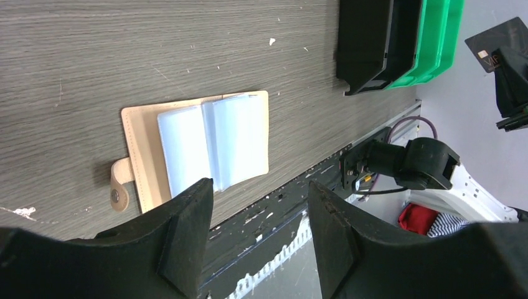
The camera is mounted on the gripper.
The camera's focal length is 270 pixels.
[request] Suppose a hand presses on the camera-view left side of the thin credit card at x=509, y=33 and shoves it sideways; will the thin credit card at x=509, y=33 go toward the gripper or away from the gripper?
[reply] away from the gripper
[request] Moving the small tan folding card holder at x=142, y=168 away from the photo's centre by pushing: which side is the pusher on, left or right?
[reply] right
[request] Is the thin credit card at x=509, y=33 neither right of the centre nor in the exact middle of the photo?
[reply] no
